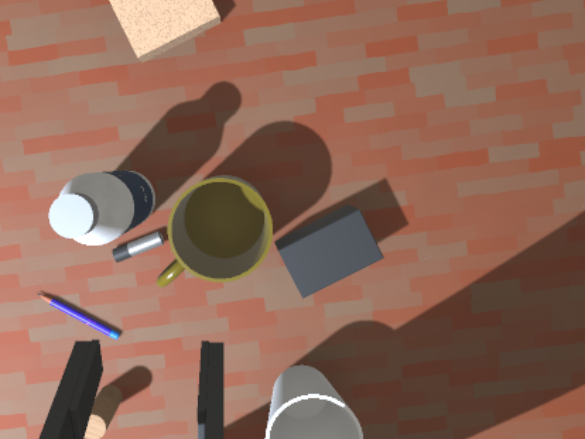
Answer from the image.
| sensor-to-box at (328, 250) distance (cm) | 45 |
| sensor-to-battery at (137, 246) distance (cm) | 47 |
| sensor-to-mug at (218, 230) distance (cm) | 49 |
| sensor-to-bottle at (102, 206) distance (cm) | 34 |
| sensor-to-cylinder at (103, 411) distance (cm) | 45 |
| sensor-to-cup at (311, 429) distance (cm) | 50 |
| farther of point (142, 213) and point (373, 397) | point (373, 397) |
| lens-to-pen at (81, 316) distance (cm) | 48 |
